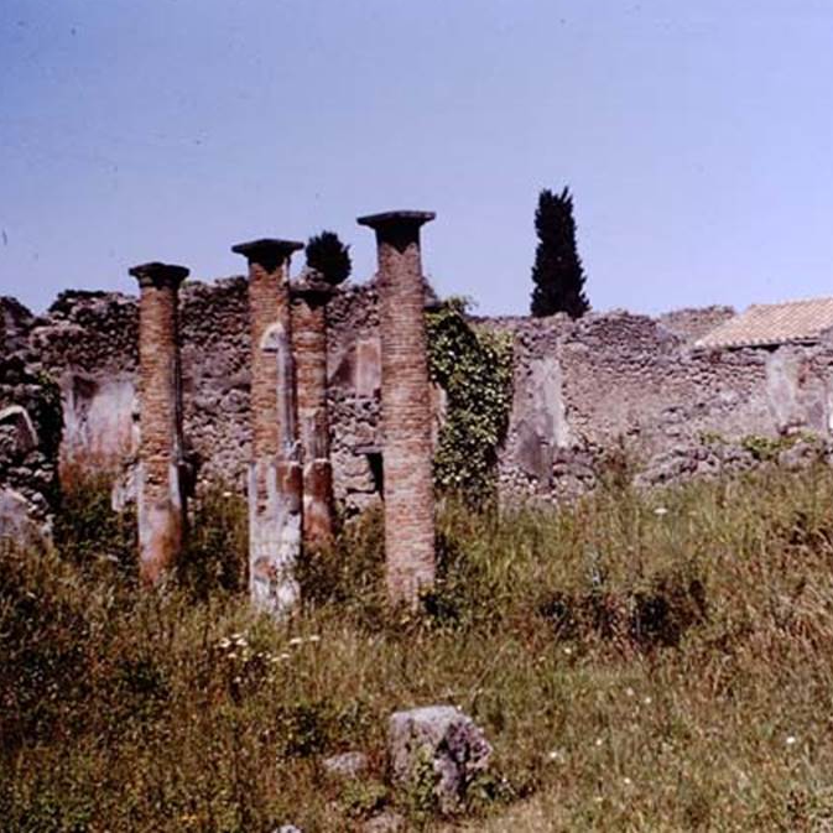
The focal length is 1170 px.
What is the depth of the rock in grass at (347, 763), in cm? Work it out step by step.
Opposite edges: (322, 768), (368, 758)
Physical size ≈ 26.7 cm
Apparent size = √((368 − 322)² + (768 − 758)²) = 47 px
Distance = focal length × physical size ÷ apparent size = 1170 × 26.7 ÷ 47 = 664.7 cm
